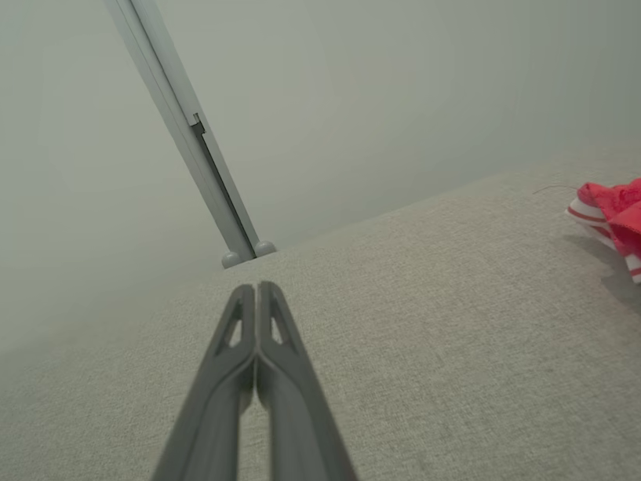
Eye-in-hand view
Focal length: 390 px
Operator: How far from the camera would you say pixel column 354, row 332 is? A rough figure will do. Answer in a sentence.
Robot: The image puts pixel column 354, row 332 at a depth of 26 centimetres.
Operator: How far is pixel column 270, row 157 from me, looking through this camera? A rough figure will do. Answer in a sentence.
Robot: The distance from the camera to pixel column 270, row 157 is 68 centimetres.
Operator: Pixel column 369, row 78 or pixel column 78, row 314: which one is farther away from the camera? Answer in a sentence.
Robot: Of pixel column 369, row 78 and pixel column 78, row 314, the one with the larger depth is pixel column 78, row 314.
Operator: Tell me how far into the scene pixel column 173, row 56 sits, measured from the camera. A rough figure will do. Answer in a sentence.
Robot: Pixel column 173, row 56 has a depth from the camera of 59 centimetres.
